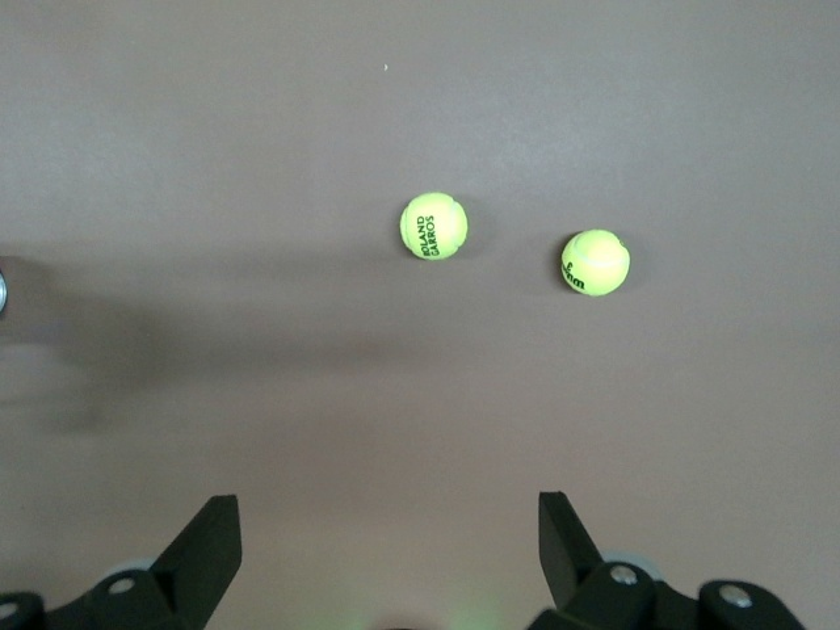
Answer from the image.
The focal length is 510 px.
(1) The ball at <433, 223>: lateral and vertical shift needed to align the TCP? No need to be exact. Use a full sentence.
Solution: In the wrist camera view, aligning the jaws with the ball at <433, 223> takes a move of 25mm right and 111mm up.
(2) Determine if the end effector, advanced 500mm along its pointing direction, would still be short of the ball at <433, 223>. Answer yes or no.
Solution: no
